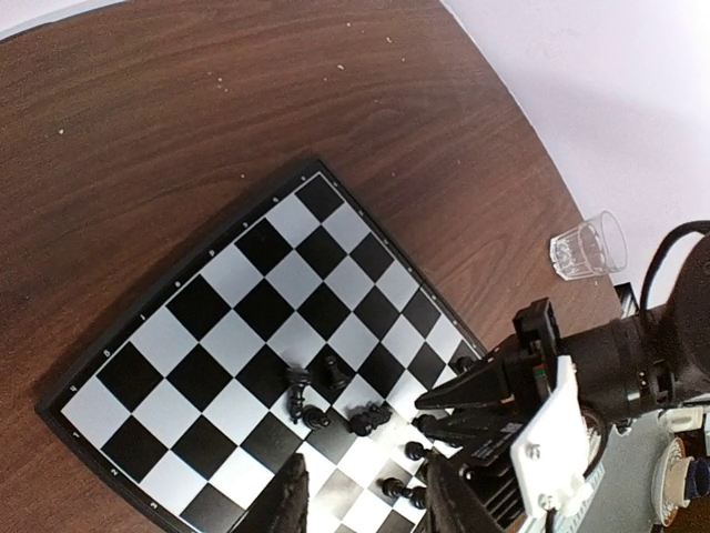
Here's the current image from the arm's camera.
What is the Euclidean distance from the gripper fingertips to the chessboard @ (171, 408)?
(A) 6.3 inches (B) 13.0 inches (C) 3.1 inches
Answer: A
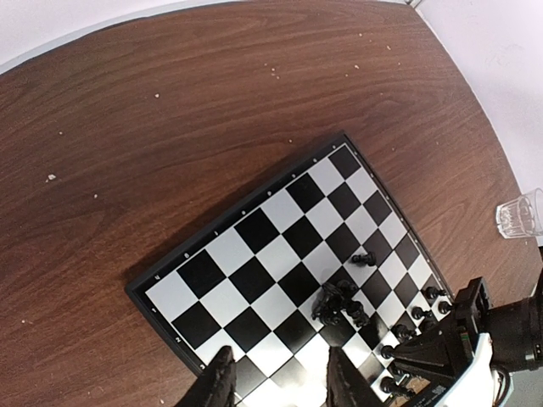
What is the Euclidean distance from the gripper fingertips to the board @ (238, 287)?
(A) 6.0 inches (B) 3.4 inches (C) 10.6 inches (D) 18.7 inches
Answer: A
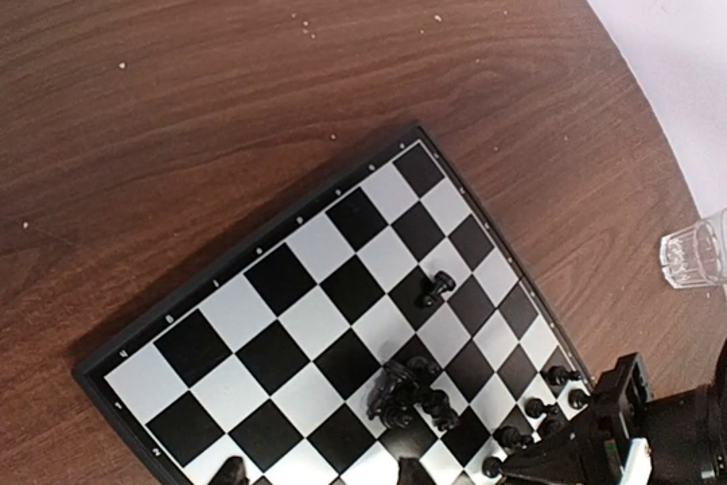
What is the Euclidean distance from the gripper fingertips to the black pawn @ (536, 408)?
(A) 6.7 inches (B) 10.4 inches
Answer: B
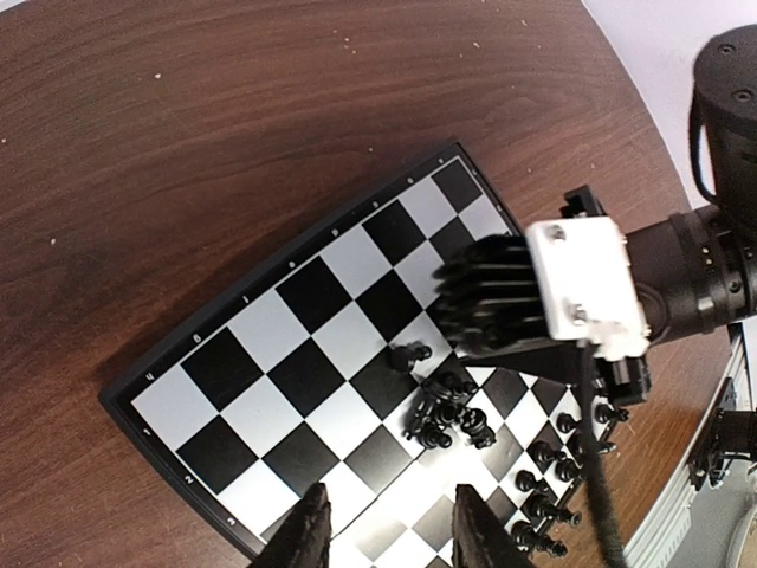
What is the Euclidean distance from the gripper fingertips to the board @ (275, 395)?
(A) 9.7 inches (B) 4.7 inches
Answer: B
